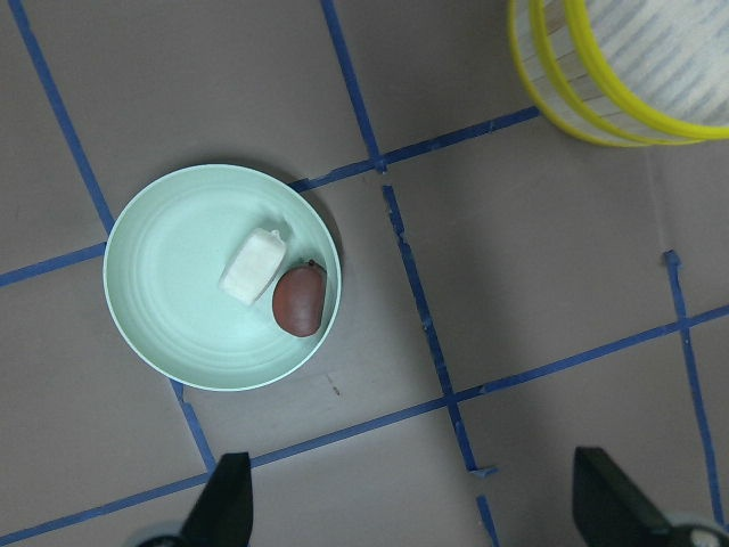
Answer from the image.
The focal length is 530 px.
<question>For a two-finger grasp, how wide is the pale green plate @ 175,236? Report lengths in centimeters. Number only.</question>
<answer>20.0</answer>
